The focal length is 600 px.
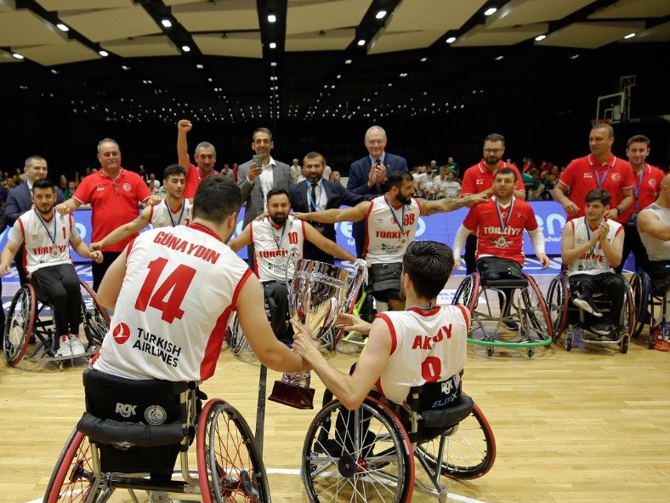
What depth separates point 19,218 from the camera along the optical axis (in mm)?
4389

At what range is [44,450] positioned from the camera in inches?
115

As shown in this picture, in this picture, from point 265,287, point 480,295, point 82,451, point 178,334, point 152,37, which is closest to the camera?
point 178,334

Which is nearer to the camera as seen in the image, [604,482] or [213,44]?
[604,482]

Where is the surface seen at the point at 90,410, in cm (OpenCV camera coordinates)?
(-82, 53, 187)

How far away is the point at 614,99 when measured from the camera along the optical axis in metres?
16.9

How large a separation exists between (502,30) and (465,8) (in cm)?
265

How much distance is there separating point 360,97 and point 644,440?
1735cm

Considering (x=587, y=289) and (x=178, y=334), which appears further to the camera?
(x=587, y=289)

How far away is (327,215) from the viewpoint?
5.02 metres

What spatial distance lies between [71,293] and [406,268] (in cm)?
298

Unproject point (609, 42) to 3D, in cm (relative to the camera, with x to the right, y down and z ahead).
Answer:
(643, -497, 1637)

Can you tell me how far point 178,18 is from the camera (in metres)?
11.9

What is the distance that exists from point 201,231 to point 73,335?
2871 mm

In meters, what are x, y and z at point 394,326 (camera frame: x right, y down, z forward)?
(0.20, 0.29, 2.30)

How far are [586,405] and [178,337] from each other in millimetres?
2916

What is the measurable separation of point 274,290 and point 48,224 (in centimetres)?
183

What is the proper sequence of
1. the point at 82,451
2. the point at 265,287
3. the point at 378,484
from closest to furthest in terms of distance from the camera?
1. the point at 82,451
2. the point at 378,484
3. the point at 265,287

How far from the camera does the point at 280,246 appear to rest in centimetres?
462

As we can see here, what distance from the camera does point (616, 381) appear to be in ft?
14.3

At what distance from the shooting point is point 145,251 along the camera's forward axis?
6.57ft

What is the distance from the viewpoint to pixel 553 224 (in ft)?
29.3

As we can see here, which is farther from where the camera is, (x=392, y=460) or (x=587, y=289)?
(x=587, y=289)
